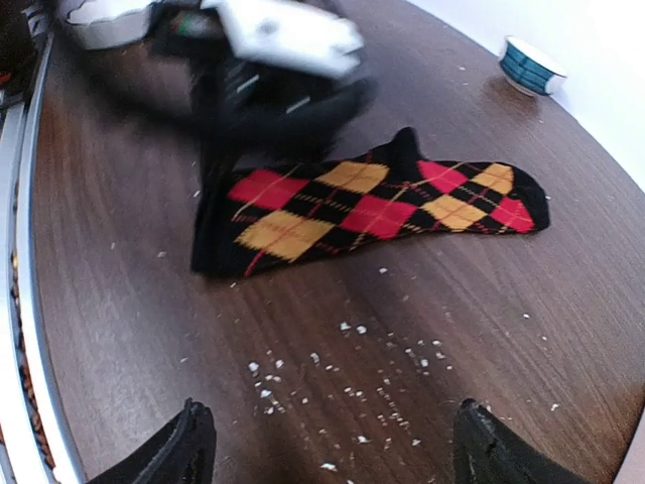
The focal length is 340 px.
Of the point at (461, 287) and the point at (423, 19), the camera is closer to the point at (461, 287).
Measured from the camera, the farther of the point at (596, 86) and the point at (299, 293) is the point at (596, 86).
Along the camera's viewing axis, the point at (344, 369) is 16.8 cm out.
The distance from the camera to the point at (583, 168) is 35.1 cm.
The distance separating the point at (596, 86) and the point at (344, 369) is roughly 59.4 cm.
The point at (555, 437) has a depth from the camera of 15.7 cm.
